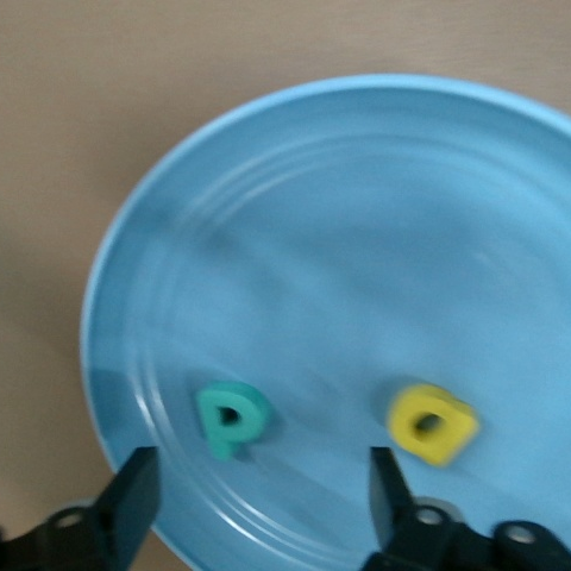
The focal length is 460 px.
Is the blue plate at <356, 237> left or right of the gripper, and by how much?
31 mm right to line up with the blue plate at <356, 237>.

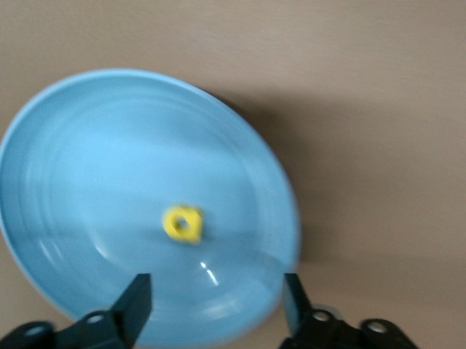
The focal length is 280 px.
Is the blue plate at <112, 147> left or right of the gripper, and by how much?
71 mm left to line up with the blue plate at <112, 147>.

